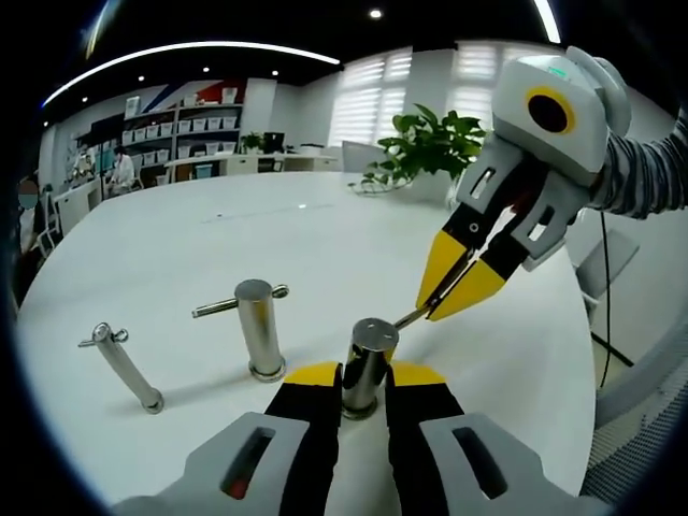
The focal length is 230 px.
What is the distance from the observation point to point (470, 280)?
11.5cm

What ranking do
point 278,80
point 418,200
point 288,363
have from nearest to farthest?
point 288,363
point 418,200
point 278,80

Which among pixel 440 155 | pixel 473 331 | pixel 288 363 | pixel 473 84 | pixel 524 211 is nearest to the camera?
pixel 524 211

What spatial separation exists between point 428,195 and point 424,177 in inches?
3.19

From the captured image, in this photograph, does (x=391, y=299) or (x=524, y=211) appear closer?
(x=524, y=211)

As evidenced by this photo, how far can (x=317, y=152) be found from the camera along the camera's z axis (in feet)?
11.27

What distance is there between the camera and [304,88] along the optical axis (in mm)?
4294

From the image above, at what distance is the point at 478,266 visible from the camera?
4.44 inches

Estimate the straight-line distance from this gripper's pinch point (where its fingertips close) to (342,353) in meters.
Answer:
0.04

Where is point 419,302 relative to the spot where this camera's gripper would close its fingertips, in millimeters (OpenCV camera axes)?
(33, -35, 14)

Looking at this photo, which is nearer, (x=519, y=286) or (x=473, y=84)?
(x=519, y=286)

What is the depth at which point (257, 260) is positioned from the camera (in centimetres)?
25.2

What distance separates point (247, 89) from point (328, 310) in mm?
5688

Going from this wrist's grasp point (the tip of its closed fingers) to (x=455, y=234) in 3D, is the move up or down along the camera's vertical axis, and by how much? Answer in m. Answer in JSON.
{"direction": "up", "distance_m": 0.075}

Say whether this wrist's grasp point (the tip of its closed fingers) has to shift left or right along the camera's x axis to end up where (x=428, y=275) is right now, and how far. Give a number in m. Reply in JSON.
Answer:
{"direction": "right", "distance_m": 0.038}

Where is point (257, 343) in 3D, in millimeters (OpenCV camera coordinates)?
(-55, 44, 110)

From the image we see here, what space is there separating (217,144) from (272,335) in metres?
5.27

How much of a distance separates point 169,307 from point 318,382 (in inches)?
6.74

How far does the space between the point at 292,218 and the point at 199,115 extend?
5.17 m

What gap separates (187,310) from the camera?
6.22 inches

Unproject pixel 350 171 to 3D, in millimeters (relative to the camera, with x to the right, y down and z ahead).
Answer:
(-41, -555, 1304)

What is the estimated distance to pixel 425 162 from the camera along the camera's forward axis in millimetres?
679

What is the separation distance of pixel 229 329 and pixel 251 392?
0.06m

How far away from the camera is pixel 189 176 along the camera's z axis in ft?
11.12

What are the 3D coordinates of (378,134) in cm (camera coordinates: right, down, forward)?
(31.7, -191.7, 301.9)

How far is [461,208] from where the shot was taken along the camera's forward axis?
12.4 cm

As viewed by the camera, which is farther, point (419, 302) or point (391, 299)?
point (391, 299)
